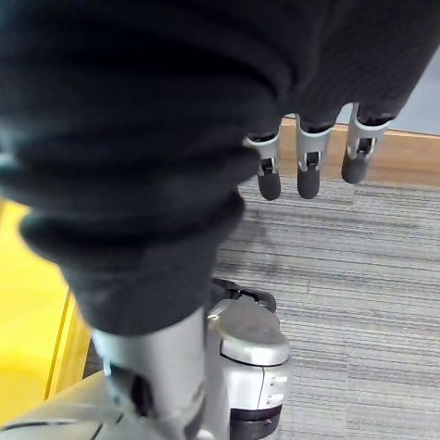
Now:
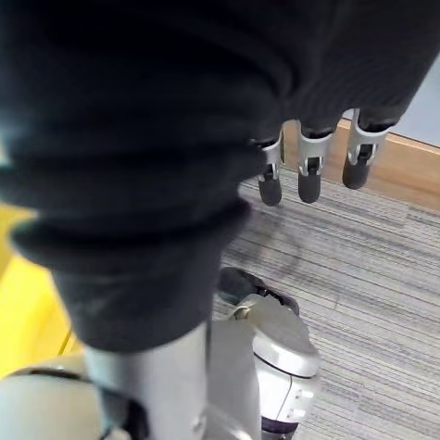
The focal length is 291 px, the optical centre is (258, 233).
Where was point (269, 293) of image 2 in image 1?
[242, 293]
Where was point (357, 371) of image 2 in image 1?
[340, 344]
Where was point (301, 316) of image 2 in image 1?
[278, 307]
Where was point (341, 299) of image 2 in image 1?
[312, 282]
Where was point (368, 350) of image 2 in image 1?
[346, 322]
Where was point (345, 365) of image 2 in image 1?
[328, 341]
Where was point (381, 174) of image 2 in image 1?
hidden
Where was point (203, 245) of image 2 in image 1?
on the gripper
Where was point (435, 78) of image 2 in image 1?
hidden
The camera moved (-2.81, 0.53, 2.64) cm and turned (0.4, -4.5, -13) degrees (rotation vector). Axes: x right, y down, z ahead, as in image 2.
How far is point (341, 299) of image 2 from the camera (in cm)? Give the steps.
In image 1: (312, 282)
Lens distortion: small
With the camera's turn undone = (312, 282) rotated by (-0.4, 4.5, 13) degrees = (323, 299)
Parallax in x = 323 - 341 = -18 px
Pixels from centre = 323 - 258 = 65 px
Depth = (focal length * move right - pixels from centre * move ahead) / parallax = (291 * (-2.81) - 65 * 2.64) / (-18) = (-817.71 - 171.6) / (-18) = -989.31 / (-18) = 55.0 cm
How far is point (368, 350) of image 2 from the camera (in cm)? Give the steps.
In image 1: (346, 322)
Lens distortion: small
With the camera's turn undone = (346, 322) rotated by (-0.4, 4.5, 13) degrees = (348, 347)
Parallax in x = 348 - 368 = -20 px
Pixels from centre = 348 - 258 = 90 px
Depth = (focal length * move right - pixels from centre * move ahead) / parallax = (291 * (-2.81) - 90 * 2.64) / (-20) = (-817.71 - 237.6) / (-20) = -1055.31 / (-20) = 52.8 cm
